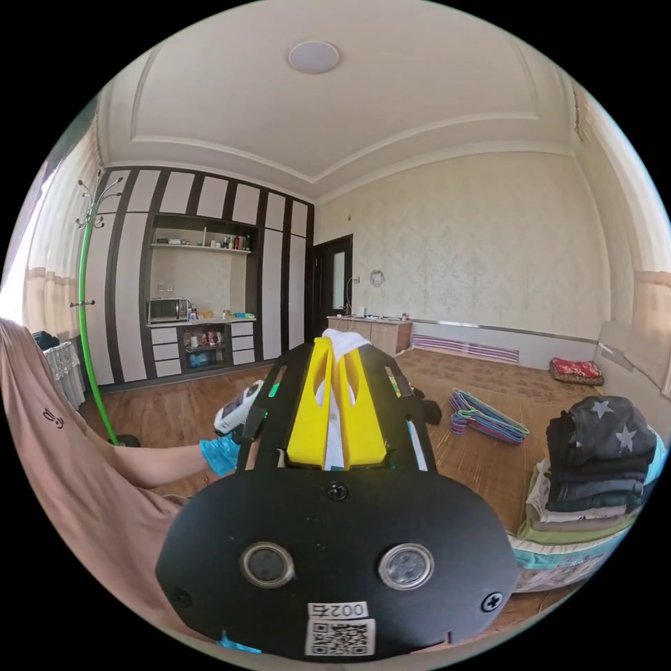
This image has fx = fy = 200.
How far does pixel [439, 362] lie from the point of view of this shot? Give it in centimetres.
208.9 cm or so.
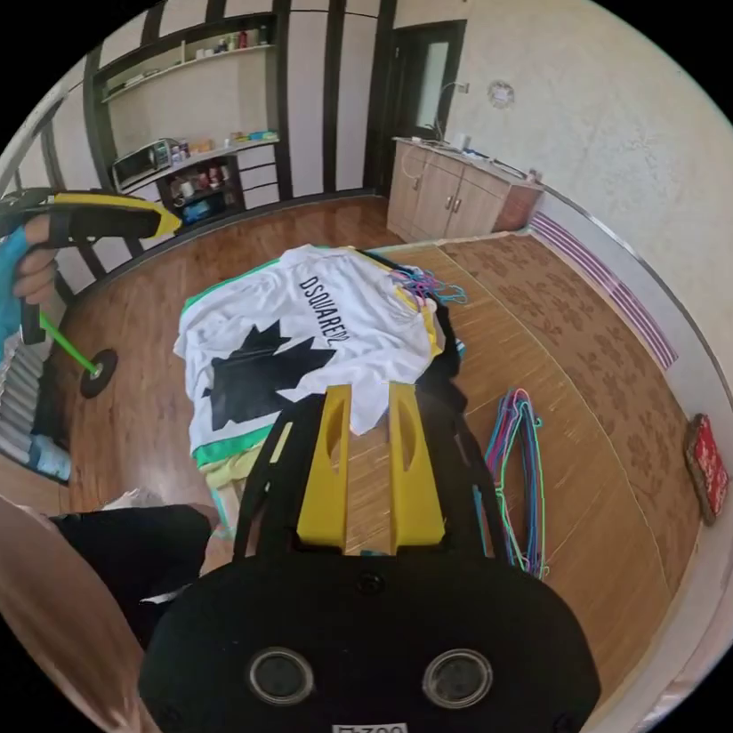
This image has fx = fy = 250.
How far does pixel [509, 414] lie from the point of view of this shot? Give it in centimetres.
63.6 cm or so.
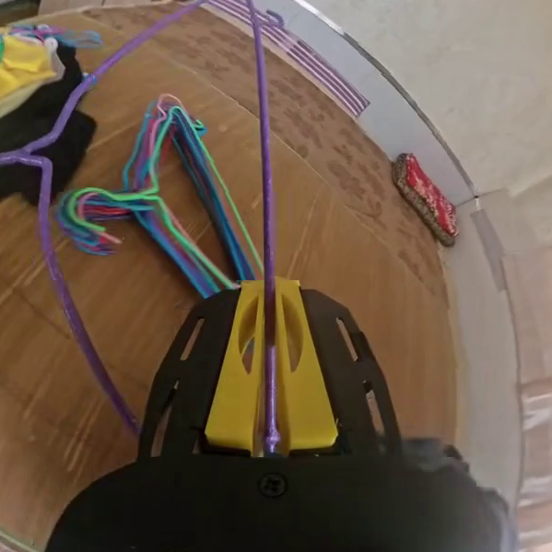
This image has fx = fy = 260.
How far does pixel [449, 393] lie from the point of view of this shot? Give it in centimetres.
92.8 cm or so.
